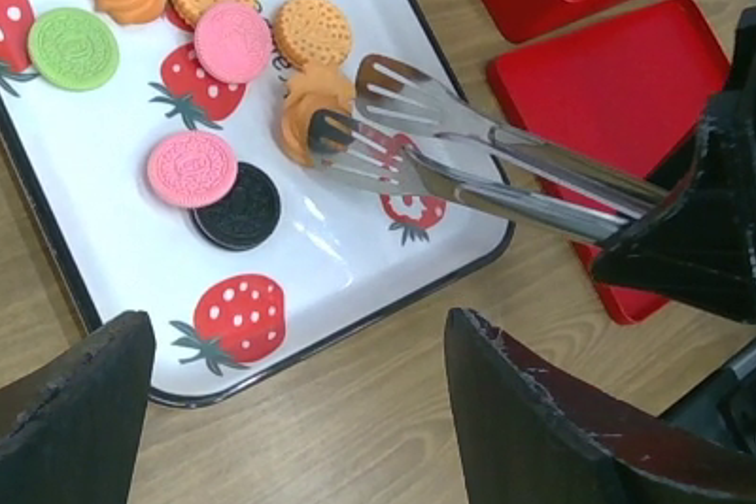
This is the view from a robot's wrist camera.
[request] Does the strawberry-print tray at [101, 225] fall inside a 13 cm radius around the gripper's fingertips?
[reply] No
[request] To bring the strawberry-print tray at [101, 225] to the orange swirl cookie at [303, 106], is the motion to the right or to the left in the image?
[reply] Right
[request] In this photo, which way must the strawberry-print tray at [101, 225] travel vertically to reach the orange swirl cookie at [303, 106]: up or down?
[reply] Up
